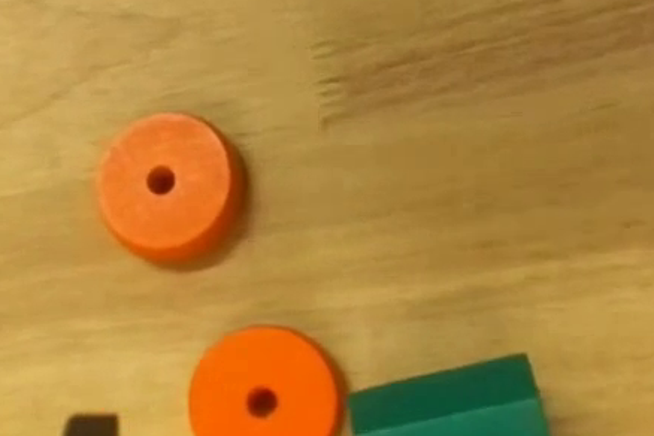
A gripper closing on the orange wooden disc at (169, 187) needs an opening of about 3.7 cm.
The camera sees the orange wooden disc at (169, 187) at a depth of 27.5 cm.
